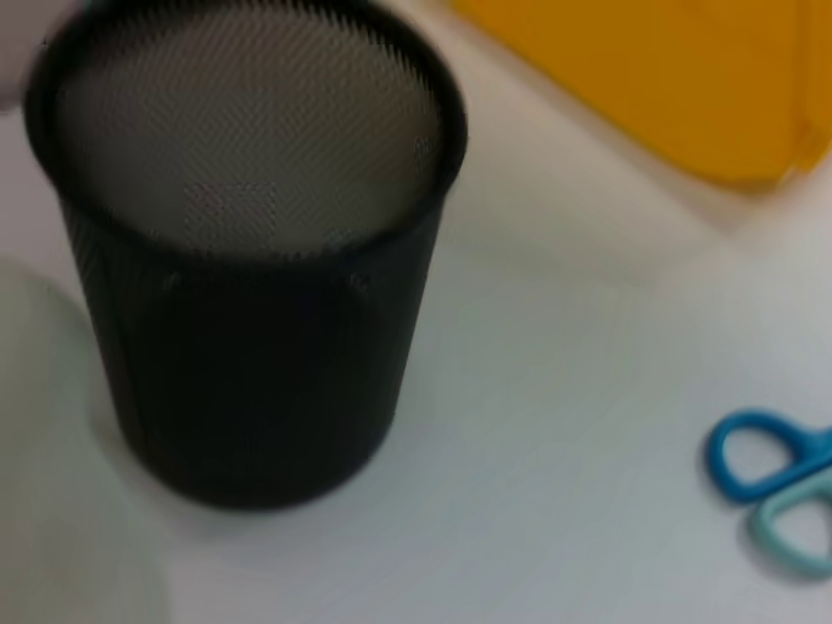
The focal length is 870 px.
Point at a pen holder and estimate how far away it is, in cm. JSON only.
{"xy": [246, 273], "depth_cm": 15.2}
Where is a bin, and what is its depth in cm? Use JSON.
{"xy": [676, 72], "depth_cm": 30.3}
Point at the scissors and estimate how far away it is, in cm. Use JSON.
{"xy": [805, 480], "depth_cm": 26.5}
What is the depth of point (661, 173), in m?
0.33
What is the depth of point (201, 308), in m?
0.16
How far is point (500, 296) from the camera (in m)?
0.29
